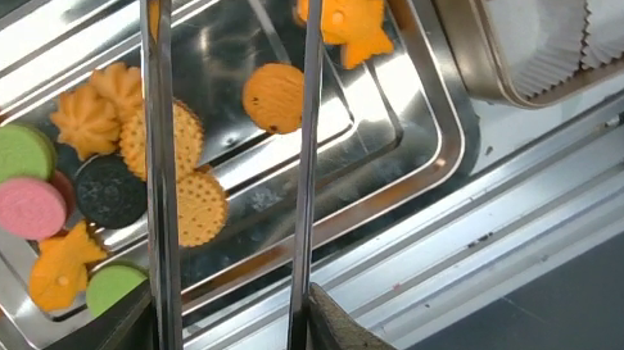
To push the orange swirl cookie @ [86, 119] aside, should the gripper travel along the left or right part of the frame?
Left
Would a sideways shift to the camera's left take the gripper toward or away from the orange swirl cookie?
Toward
